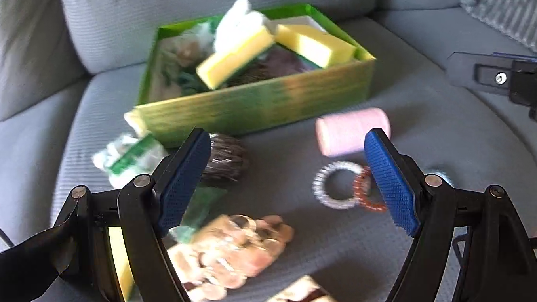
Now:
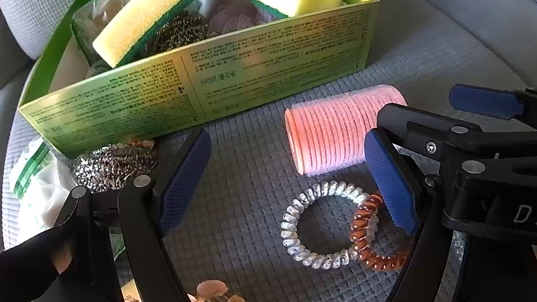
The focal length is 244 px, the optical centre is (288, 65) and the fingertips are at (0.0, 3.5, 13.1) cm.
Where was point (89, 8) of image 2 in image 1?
[172, 44]
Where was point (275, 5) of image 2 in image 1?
[313, 60]
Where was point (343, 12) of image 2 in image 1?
[353, 66]
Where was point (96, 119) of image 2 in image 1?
[195, 120]
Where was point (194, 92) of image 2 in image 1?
[262, 109]
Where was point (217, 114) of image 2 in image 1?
[274, 123]
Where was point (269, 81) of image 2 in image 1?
[308, 105]
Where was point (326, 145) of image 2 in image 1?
[341, 142]
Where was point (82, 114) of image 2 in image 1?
[186, 116]
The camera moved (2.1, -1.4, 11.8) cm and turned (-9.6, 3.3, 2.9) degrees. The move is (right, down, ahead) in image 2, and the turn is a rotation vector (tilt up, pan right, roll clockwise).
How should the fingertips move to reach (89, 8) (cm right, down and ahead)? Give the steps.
In image 1: (172, 44)
Lens distortion: too large to triangulate
Estimated depth ≈ 18.8 cm
Right of the camera ≈ -21.0 cm
Down from the camera ≈ -6.1 cm
Offset = (right, down, depth) - fingertips = (-21.0, -6.1, 18.8) - (0.0, 3.5, 13.1) = (-21.0, -9.6, 5.7) cm
Between the fingers? no
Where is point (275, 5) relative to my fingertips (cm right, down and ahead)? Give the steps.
In image 1: (313, 60)
Lens distortion: small
Without the rotation = (313, 60) rotated by (9.6, -3.3, -2.9) degrees = (298, 18)
Shift in x = 298 - 275 = 23 px
Pixels from centre = 298 - 288 = 10 px
Depth = (focal length * move right - pixels from centre * move ahead) / shift = (244 * 2.1 - 10 * 11.8) / 23 = (512.4 - 118) / 23 = 394.4 / 23 = 17.1 cm
Right of the camera = (x - centre x) * depth / focal length = (275 - 288) * 17.1 / 244 = -0.9 cm
Down from the camera = (y - centre y) * depth / focal length = (5 - 65) * 17.1 / 244 = -4.2 cm
Offset = (right, down, depth) - fingertips = (-0.9, -4.2, 17.1) - (0.0, 3.5, 13.1) = (-0.9, -7.7, 4.0) cm
Between the fingers? no
